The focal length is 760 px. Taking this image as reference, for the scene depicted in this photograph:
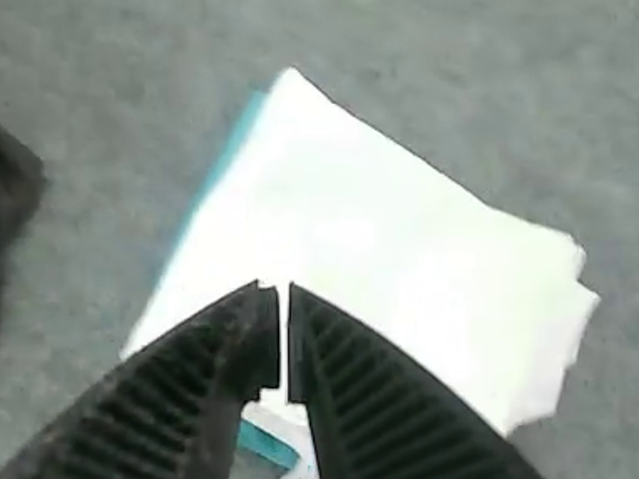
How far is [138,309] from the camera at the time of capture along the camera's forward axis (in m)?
0.323

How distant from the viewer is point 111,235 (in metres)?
0.321

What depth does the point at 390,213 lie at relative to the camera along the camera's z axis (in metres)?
0.326

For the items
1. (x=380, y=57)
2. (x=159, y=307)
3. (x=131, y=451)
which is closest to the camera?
(x=131, y=451)

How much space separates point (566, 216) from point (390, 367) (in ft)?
1.019

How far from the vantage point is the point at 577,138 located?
0.403m

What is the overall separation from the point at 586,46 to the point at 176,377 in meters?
0.364

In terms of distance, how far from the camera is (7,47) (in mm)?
313

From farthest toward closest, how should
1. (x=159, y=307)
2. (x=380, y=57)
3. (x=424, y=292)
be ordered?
1. (x=380, y=57)
2. (x=424, y=292)
3. (x=159, y=307)

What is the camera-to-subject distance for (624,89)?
16.35 inches

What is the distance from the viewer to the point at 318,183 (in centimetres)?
31.6

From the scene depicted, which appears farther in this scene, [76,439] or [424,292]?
[424,292]

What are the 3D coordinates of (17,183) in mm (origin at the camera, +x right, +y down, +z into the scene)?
(-120, -22, 304)

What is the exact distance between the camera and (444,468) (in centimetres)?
9.2

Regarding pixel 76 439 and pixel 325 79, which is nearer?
pixel 76 439

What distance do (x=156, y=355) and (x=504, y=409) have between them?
0.785 feet

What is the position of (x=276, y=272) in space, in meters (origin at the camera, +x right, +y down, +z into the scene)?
(-0.017, 0.013, 0.300)

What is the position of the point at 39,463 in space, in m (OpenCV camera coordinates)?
(-0.033, 0.026, 0.091)

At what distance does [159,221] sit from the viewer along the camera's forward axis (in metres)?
0.328

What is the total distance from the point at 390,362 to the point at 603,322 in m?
0.320

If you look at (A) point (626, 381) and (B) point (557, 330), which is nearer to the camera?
(B) point (557, 330)

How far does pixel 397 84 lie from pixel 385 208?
7.8cm

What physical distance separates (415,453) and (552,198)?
0.323 meters
